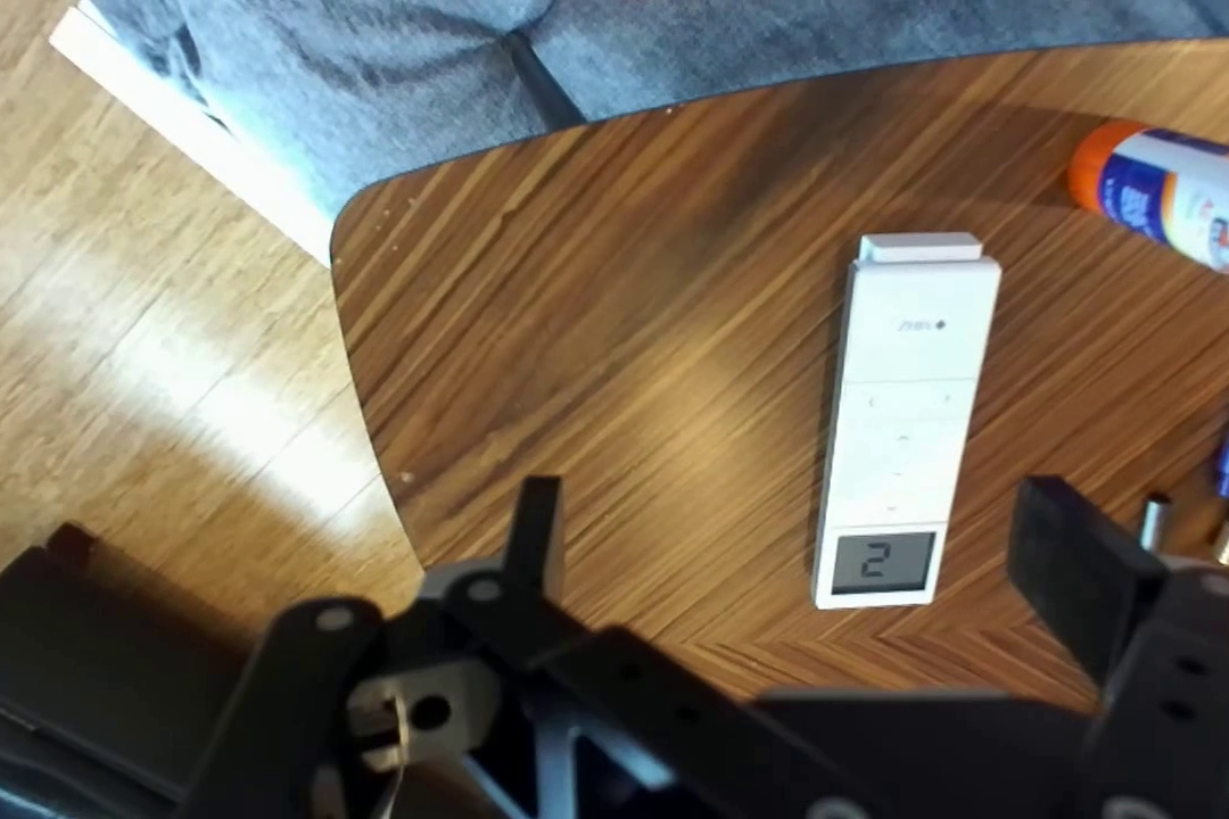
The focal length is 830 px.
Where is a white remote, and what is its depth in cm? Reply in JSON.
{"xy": [900, 444], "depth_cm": 27.5}
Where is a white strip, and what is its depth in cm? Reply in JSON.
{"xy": [921, 247], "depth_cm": 24.7}
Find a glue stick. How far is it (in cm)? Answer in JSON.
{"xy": [1207, 215], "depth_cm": 19.0}
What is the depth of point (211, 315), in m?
1.25
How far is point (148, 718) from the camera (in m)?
1.25
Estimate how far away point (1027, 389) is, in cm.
28.6
